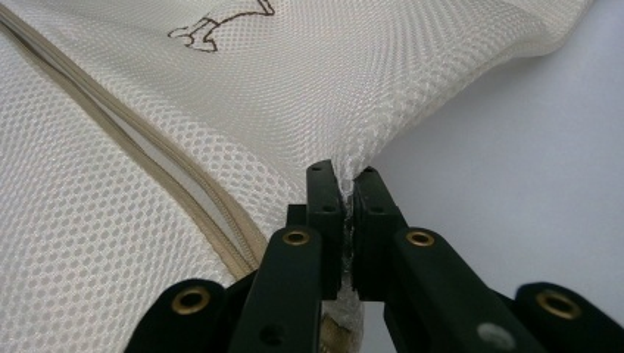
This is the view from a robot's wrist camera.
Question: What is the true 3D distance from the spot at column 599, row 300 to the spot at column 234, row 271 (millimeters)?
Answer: Best guess: 154 millimeters.

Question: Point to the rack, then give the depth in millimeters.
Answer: The camera can't see the rack from here.

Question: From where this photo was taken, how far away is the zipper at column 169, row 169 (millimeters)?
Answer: About 131 millimeters from the camera.

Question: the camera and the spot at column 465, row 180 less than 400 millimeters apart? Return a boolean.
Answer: true

